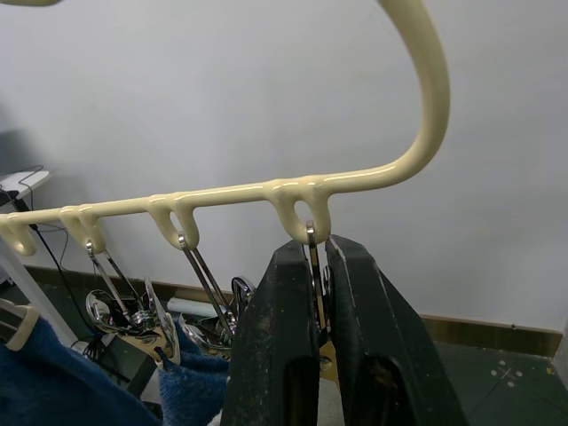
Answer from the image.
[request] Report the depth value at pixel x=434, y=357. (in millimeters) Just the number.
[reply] 61
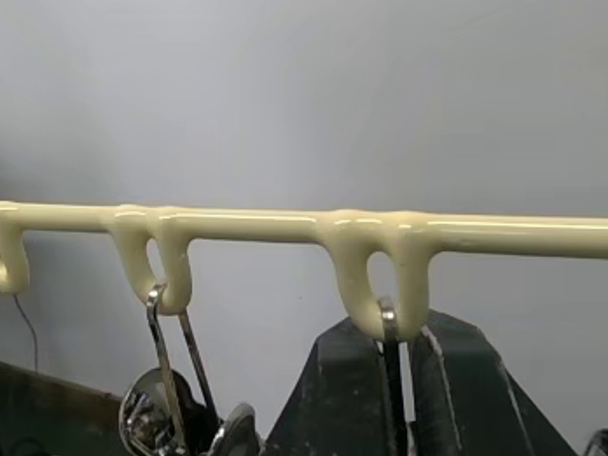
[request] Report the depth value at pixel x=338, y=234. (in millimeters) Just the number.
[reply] 93
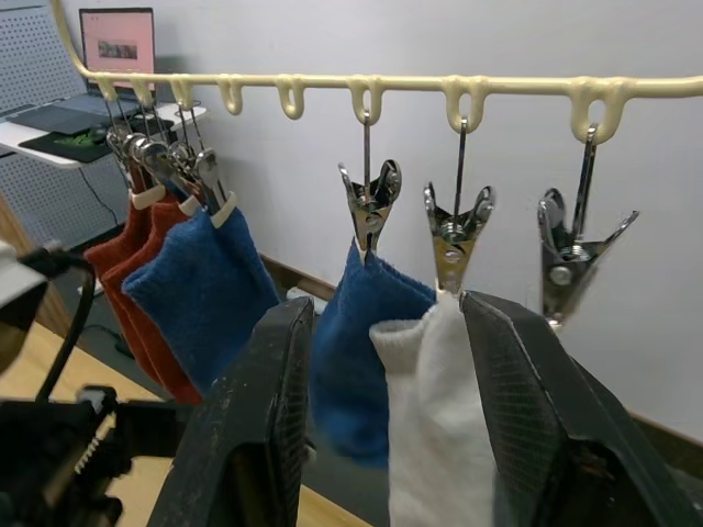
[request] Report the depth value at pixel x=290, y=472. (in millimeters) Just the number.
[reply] 69
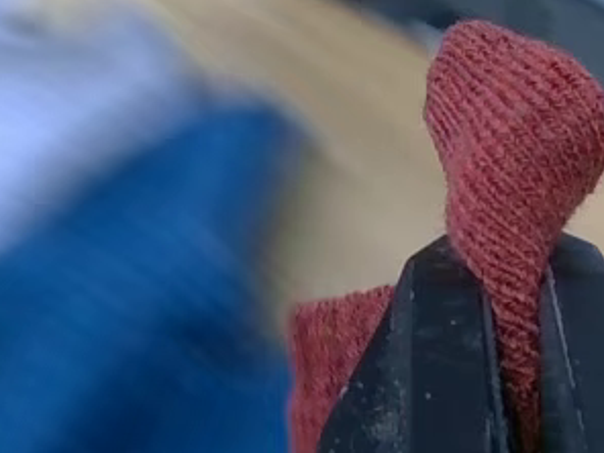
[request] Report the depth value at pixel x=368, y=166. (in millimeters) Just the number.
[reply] 228
